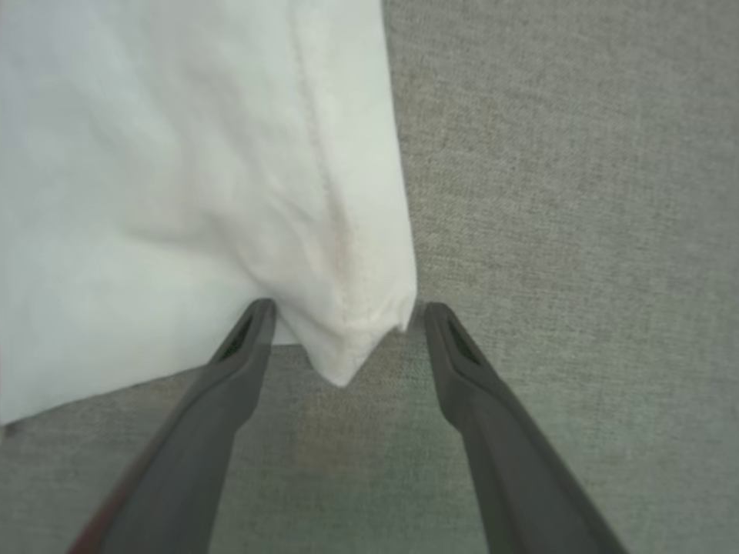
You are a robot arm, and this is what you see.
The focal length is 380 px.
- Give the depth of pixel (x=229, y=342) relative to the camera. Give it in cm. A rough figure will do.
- Around 8 cm
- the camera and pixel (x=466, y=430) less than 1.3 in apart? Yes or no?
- No
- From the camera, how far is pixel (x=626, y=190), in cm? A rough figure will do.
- Around 12 cm
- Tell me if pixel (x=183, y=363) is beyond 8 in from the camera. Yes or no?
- No
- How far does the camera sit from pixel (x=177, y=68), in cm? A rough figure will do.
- Around 8 cm
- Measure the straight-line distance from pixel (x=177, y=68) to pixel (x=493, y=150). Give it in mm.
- Around 85 mm
